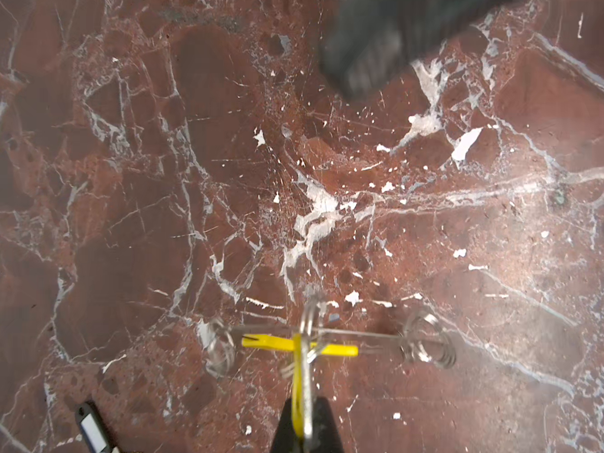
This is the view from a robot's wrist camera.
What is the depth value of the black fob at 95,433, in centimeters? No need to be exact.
Approximately 26 cm.

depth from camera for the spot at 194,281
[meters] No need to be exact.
0.26 m, roughly.

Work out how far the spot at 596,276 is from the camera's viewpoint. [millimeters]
Looks like 194 mm.

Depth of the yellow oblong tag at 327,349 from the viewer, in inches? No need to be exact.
Approximately 9 in.

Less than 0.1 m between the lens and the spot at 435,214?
No

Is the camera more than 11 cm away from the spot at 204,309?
Yes

